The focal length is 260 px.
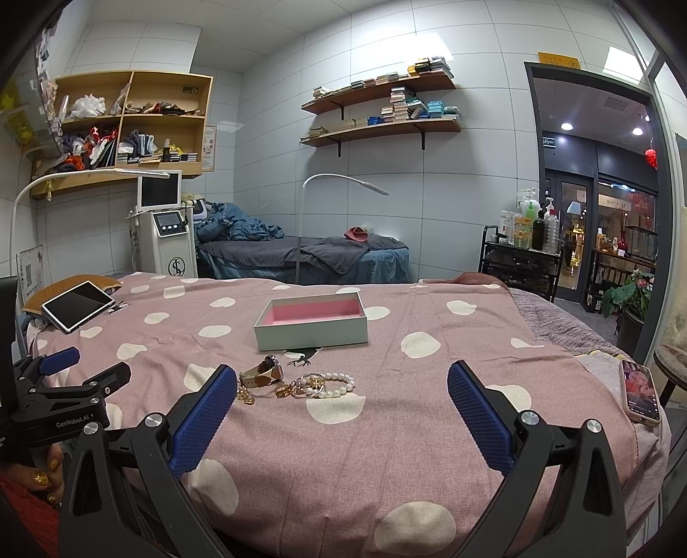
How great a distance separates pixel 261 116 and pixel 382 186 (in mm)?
1775

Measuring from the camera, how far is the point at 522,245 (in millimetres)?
853

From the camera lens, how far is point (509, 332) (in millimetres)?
429

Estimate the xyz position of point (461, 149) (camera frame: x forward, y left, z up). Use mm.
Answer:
(1298, -708, 837)

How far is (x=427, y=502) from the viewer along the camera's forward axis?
0.519 feet

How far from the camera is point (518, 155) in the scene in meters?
1.094

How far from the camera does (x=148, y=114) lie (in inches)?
45.87

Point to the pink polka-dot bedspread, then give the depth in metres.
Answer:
[430,386], 0.306 metres

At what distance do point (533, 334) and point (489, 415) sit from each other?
51.2cm

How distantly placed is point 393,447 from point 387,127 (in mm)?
1697

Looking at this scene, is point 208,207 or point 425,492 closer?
point 425,492

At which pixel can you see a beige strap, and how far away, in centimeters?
(264, 374), 32.1 centimeters

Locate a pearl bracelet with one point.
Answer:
[337, 385]

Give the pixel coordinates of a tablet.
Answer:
(77, 306)

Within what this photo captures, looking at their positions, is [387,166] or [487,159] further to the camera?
[387,166]

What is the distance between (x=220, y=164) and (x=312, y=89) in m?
1.480

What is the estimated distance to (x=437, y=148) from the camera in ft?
4.566

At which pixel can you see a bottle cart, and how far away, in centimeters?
(522, 253), 84.4 centimeters

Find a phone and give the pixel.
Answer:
[640,397]

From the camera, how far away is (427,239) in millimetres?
1585

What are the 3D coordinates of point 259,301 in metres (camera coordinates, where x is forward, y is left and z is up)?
(0.677, 0.221, -0.034)

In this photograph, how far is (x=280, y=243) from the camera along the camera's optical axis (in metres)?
1.826

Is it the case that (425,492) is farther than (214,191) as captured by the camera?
No
